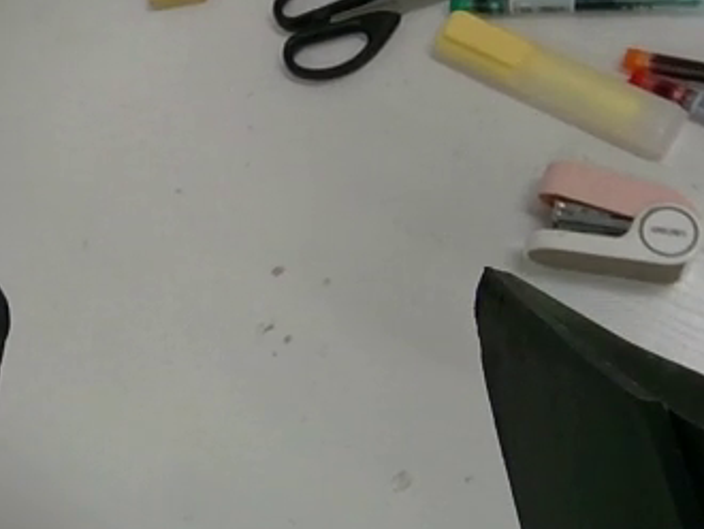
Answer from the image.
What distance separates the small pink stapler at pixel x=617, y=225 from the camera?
334 mm
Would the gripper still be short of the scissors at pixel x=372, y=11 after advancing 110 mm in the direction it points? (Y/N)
Y
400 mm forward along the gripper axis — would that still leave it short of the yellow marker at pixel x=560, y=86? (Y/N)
N
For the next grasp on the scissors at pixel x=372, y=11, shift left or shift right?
right
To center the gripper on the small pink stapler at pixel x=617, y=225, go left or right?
right
